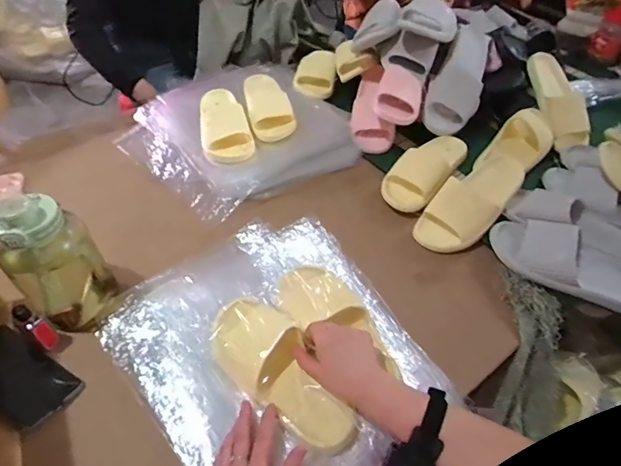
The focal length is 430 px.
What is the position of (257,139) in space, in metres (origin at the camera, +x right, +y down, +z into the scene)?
(-0.113, -0.203, 0.935)

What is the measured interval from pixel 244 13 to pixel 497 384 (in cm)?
115.6

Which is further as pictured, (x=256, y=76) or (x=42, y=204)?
(x=256, y=76)

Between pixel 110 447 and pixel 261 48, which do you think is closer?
pixel 110 447

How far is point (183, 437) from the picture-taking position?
54.4 cm

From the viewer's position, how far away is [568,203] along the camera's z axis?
74.7cm

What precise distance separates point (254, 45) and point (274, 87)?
27.8 centimetres

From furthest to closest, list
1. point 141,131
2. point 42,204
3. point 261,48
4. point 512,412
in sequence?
point 261,48, point 141,131, point 512,412, point 42,204

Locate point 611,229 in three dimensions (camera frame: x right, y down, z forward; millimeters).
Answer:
(552, -6, 748)

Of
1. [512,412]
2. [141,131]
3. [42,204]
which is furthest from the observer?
[141,131]

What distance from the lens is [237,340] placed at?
584 millimetres

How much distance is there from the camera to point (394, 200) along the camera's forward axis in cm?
83.4

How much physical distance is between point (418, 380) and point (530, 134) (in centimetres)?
61.6

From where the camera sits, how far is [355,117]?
0.953m

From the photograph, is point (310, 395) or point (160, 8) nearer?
point (310, 395)

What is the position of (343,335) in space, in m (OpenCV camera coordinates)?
(0.043, 0.133, 0.554)

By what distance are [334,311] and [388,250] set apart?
0.205 metres

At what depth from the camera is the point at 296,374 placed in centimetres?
58.0

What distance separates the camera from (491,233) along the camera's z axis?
75.0 centimetres

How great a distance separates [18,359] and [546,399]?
2.826ft

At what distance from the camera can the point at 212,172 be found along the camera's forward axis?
0.904 meters

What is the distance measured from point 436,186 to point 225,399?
1.728 feet

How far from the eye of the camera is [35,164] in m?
0.945
